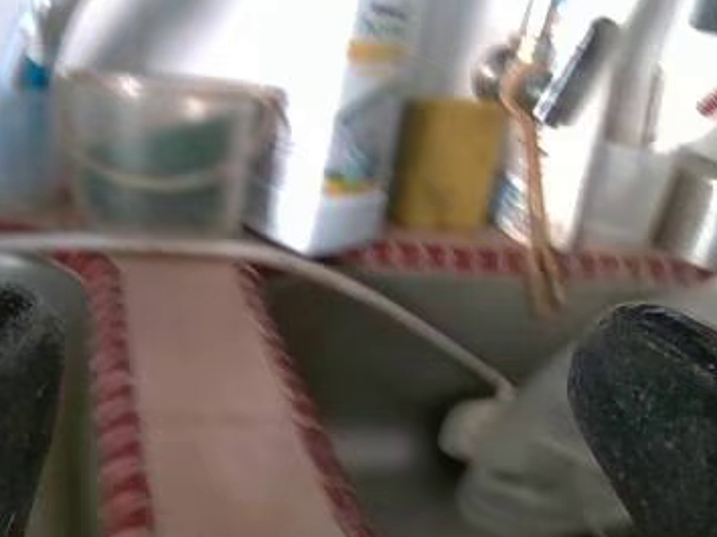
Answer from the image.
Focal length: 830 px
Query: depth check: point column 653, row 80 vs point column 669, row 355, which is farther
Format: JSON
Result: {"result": "point column 653, row 80"}
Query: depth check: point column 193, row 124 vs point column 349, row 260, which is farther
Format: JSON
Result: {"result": "point column 349, row 260"}
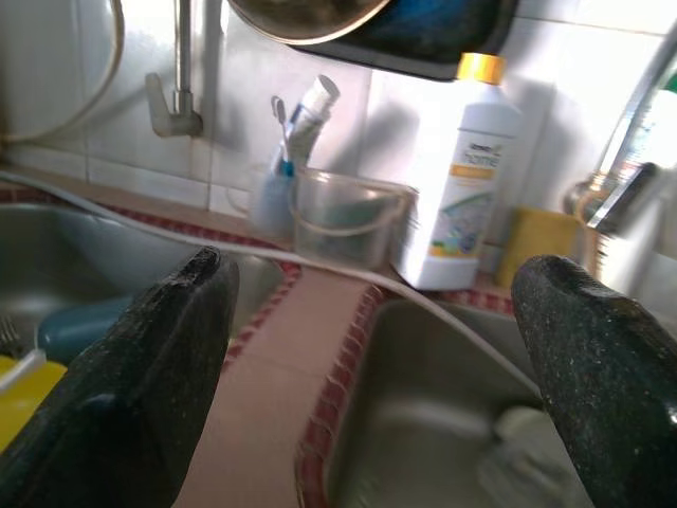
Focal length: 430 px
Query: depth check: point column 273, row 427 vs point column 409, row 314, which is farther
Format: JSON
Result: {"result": "point column 409, row 314"}
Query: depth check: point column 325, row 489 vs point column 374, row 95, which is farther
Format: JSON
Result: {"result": "point column 374, row 95"}
